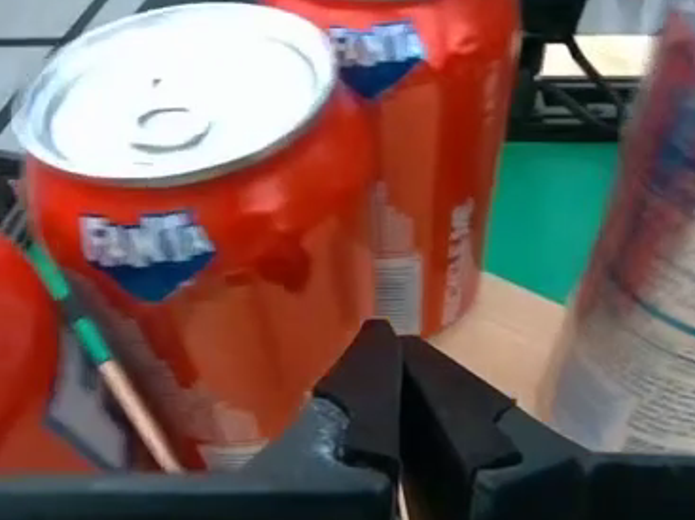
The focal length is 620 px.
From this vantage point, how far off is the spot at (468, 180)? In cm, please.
I'd say 16.4 cm.
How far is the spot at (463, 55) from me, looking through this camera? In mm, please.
134 mm from the camera.
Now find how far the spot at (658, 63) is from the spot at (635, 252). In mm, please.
About 39 mm apart.
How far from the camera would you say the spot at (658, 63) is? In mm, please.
Estimated at 110 mm.
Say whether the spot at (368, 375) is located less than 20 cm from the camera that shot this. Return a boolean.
True
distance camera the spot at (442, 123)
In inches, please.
The spot at (442, 123) sits about 5.7 in away.
